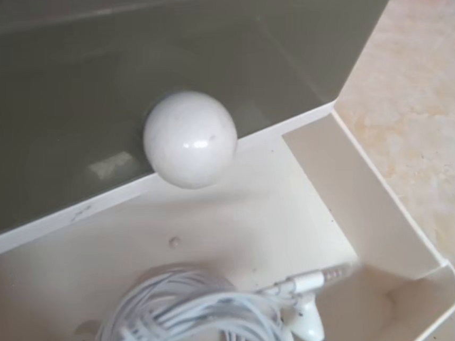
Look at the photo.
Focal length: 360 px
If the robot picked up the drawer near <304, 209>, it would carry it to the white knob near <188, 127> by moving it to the left in the frame.
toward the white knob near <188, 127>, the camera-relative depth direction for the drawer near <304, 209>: closer
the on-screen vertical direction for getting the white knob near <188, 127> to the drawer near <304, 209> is down
